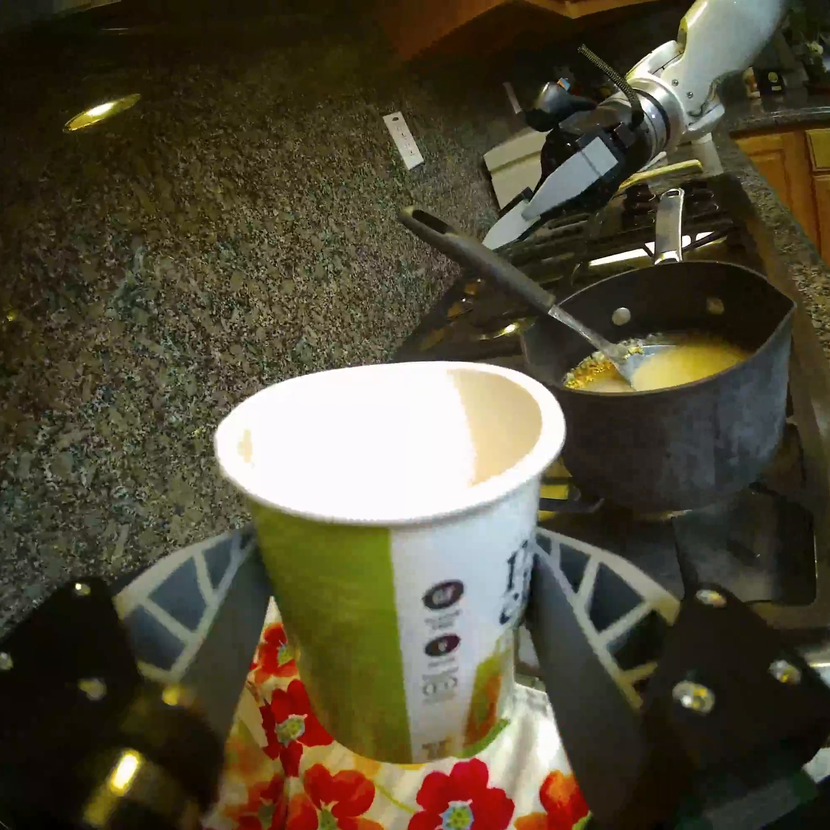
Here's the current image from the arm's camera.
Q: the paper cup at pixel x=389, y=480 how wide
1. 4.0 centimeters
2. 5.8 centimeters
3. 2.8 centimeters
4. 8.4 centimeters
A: 2
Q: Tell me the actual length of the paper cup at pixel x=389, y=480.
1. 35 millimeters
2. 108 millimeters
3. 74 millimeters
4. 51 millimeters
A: 2
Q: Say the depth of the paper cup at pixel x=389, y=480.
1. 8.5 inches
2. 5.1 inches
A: 2
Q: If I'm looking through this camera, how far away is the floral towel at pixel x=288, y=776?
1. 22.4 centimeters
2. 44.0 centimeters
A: 1
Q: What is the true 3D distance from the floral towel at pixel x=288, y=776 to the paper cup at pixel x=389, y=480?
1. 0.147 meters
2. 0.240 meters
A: 2
